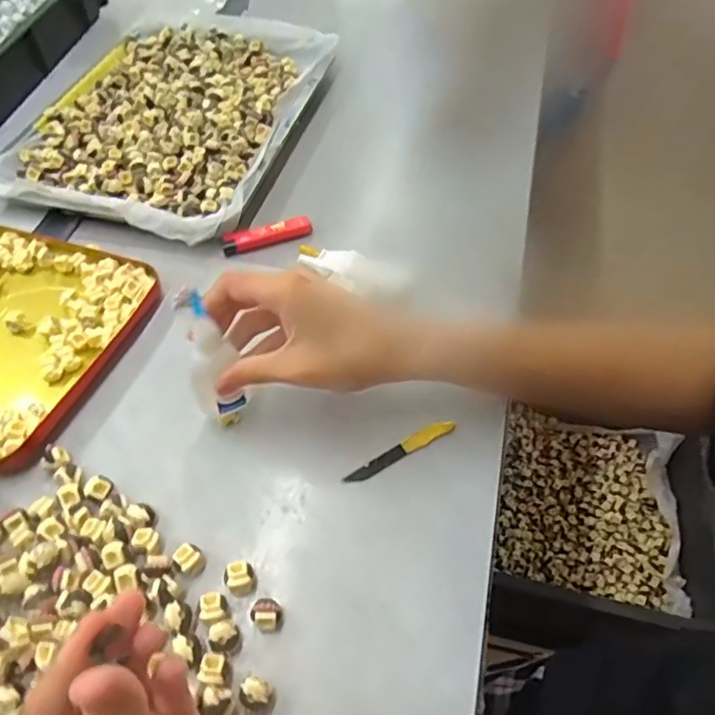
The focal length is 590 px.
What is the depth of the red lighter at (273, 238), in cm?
50.2
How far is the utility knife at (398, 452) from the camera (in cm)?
37.5
